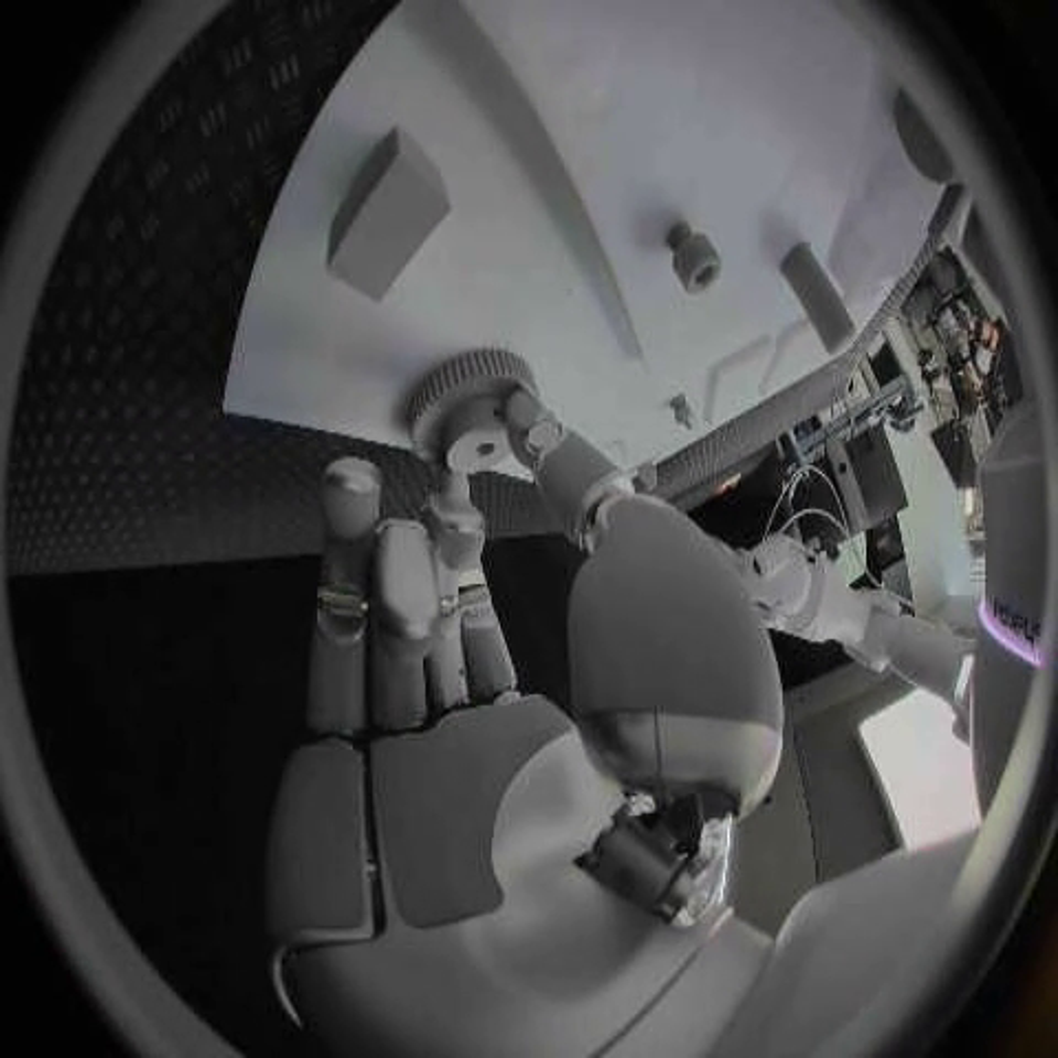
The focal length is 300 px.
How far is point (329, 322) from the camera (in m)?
0.067
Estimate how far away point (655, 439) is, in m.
0.267
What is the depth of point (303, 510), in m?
0.149
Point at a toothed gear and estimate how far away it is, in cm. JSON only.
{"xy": [479, 373], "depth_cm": 9.9}
